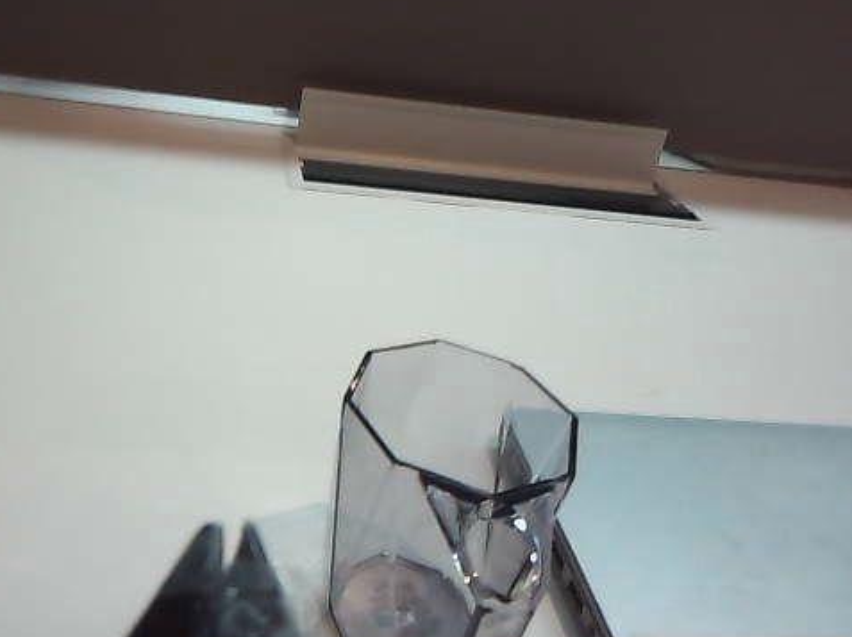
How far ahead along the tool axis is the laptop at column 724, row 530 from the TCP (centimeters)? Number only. 18.9
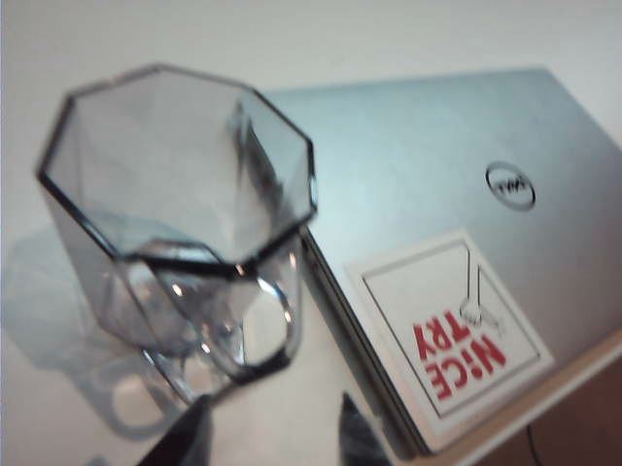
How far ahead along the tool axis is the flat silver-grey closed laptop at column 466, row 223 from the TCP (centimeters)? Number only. 17.9
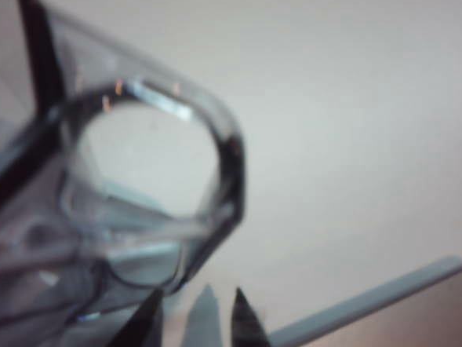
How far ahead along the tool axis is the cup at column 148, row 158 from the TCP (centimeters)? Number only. 7.0
